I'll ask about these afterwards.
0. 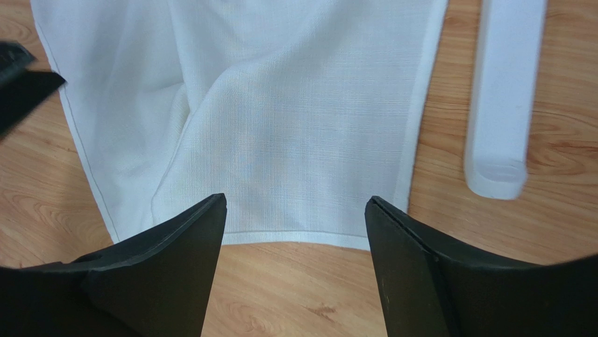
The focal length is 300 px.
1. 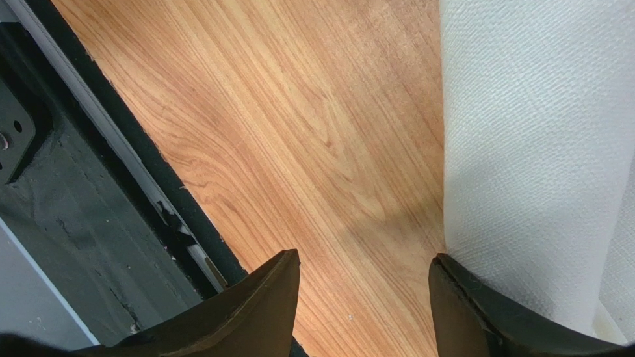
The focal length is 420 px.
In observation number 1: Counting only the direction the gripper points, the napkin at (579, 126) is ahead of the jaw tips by 0.3 in.
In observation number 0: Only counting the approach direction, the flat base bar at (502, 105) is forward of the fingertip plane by 2.6 in.
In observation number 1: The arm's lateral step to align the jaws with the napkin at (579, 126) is 2.3 in to the right.
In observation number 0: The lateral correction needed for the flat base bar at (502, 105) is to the right.
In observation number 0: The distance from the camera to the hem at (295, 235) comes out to 10.0 in.
